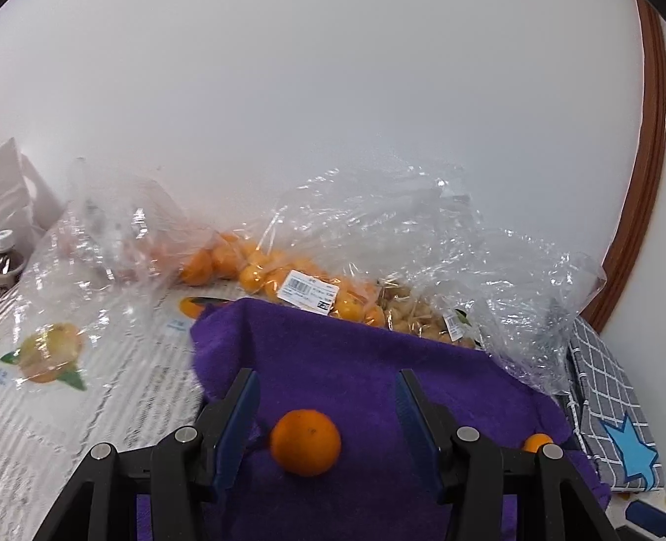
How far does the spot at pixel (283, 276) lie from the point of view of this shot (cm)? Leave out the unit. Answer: 32.7
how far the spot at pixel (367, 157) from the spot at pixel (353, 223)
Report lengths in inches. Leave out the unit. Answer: 3.9
